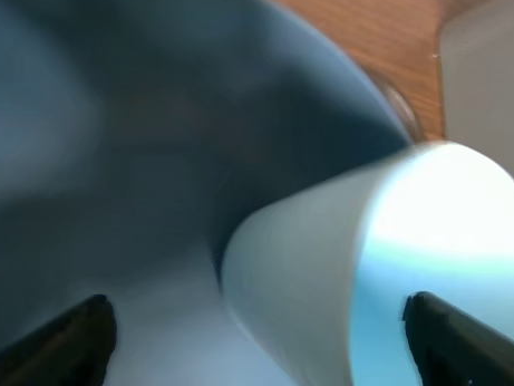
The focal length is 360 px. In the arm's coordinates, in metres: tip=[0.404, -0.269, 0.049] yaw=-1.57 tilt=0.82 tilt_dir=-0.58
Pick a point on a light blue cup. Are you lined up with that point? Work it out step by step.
Light blue cup: pixel (422, 223)
Going straight down, the gripper lands at: (253, 314)
Offset right in the image ≈ 0.057 m
Offset up in the image ≈ 0.026 m
Image right, in the arm's axes = (cos(yaw), sin(yaw)) = (cos(-1.57), sin(-1.57)) = (0.001, -1.000)
Image up, in the arm's axes = (-sin(yaw), cos(yaw)) = (1.000, 0.001)
Move = offset right * image right + offset up * image up = 0.057 * (0.001, -1.000) + 0.026 * (1.000, 0.001) = (0.026, -0.057) m
New position = tip + move = (0.404, -0.269) + (0.026, -0.057) = (0.430, -0.326) m
Length of the move = sqrt(0.026^2 + (-0.057)^2) = 0.063 m
Lined up (within 0.02 m)? 0.063 >= 0.02, so no
